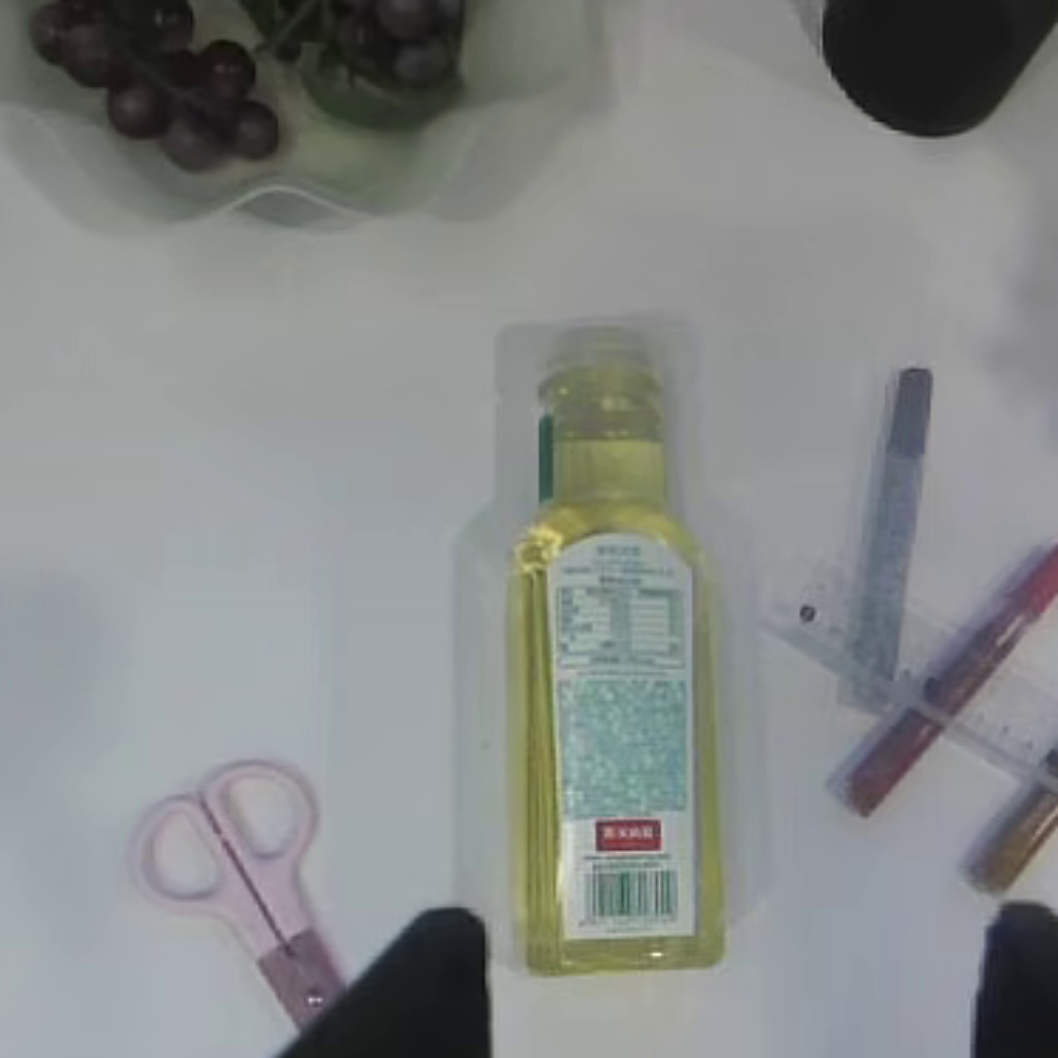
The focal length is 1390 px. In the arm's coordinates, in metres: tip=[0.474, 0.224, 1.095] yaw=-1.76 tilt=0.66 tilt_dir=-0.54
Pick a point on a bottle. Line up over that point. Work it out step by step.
Bottle: at (611, 696)
Where the gripper would land: (446, 985)
Offset right in the picture: about 0.037 m
Offset up in the picture: about 0.081 m
Picture right, in the arm's axes = (cos(yaw), sin(yaw)) = (cos(-1.76), sin(-1.76)) = (-0.188, -0.982)
Picture up, in the arm's axes = (-sin(yaw), cos(yaw)) = (0.982, -0.188)
Move = offset right * picture right + offset up * picture up = 0.037 * (-0.188, -0.982) + 0.081 * (0.982, -0.188) = (0.073, -0.052) m
New position = tip + move = (0.474, 0.224) + (0.073, -0.052) = (0.547, 0.172) m
Distance to move = sqrt(0.073^2 + (-0.052)^2) = 0.090 m
Lined up already (within 0.02 m)? 0.090 >= 0.02, so no
